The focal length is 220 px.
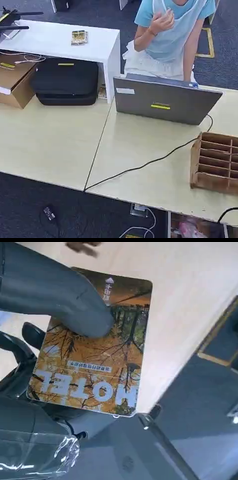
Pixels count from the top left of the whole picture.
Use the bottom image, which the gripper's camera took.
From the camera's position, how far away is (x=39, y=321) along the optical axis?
27.8cm

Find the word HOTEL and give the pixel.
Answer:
[80,389]

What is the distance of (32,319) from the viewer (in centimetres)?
27.2

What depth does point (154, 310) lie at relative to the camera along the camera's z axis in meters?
0.372

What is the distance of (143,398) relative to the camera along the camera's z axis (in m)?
0.507
